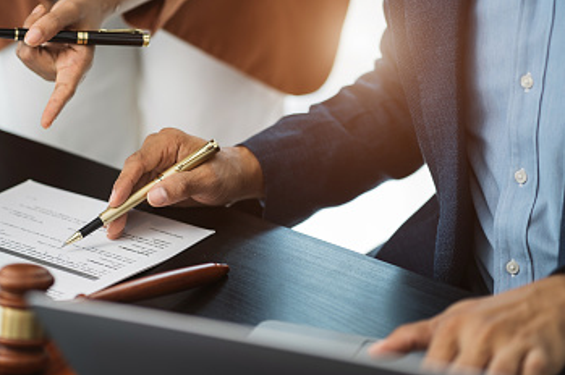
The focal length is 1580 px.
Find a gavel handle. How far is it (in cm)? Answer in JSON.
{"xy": [161, 283], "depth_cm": 107.9}
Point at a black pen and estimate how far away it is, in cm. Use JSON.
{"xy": [76, 36], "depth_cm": 131.0}
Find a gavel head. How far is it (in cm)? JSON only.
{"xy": [18, 322], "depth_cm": 96.2}
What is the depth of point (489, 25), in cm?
121.5
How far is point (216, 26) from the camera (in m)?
1.784
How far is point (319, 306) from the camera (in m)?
1.092
